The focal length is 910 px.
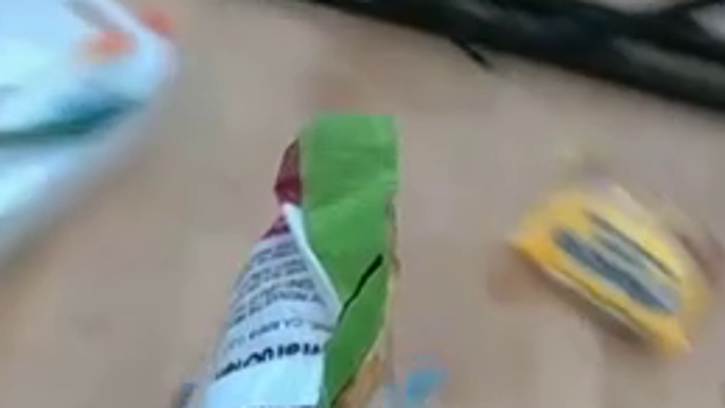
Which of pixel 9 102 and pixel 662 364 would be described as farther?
pixel 662 364

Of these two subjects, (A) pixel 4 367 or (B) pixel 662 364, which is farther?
(B) pixel 662 364

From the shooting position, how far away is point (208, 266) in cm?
57.9

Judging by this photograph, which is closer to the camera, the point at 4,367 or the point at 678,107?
the point at 4,367

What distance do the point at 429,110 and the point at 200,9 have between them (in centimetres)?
19.1

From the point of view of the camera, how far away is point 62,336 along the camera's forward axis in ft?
1.715

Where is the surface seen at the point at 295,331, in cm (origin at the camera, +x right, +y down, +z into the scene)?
(-0.9, 1.6, 11.2)

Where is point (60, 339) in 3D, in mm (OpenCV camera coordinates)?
(-182, 81, 521)

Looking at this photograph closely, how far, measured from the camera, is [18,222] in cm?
51.7

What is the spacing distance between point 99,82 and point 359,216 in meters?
0.497

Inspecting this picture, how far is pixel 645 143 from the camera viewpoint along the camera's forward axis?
2.484 feet

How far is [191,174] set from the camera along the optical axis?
61.3cm

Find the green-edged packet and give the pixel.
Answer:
(284, 350)

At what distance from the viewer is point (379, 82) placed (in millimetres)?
711

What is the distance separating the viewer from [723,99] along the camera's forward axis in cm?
79.8

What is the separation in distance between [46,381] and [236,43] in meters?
0.304

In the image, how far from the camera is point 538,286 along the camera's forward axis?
2.127 ft

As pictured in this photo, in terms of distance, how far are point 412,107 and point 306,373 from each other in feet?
1.994
